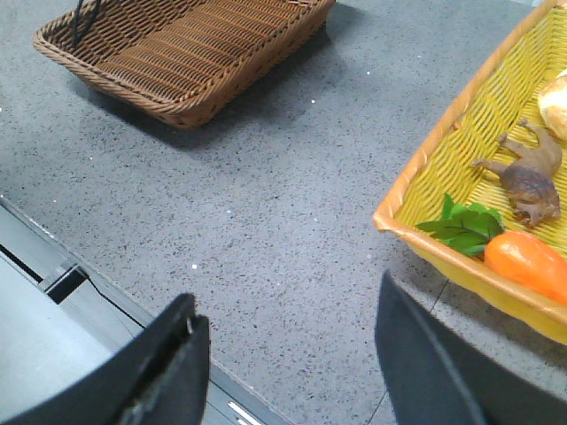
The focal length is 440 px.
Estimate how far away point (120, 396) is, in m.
0.07
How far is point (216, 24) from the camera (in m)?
0.59
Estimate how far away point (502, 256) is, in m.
0.31
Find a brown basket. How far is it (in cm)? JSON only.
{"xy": [174, 57], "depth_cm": 54.5}
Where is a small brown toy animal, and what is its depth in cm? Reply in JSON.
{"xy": [526, 181], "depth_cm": 35.6}
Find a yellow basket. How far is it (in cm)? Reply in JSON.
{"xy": [500, 95], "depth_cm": 42.9}
